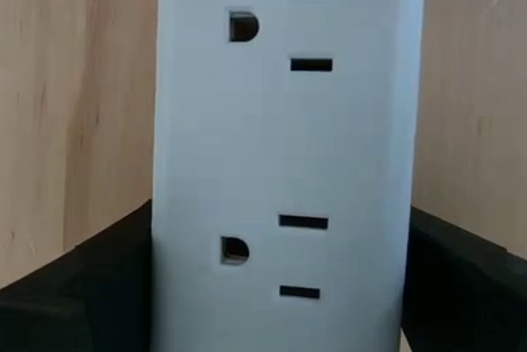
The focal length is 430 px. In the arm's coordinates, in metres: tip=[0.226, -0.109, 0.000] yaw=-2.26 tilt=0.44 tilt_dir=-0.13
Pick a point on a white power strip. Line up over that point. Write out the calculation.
White power strip: pixel (286, 140)
Going straight down, the gripper lands at: (263, 220)
Error right in the picture ≈ 0.010 m
Error up in the picture ≈ 0.019 m
Picture right, in the arm's axes = (cos(yaw), sin(yaw)) = (cos(-2.26), sin(-2.26)) = (-0.636, -0.772)
Picture up, in the arm's axes = (-sin(yaw), cos(yaw)) = (0.772, -0.636)
Move = error right × picture right + error up × picture up = 0.010 × (-0.636, -0.772) + 0.019 × (0.772, -0.636) = (0.008, -0.020) m
Goal = tip + move = (0.226, -0.109) + (0.008, -0.020) = (0.234, -0.129) m
Distance to move = √(0.008² + (-0.020)²) = 0.022 m
Lined up to begin with (within 0.02 m)? 0.022 ≥ 0.02, so no
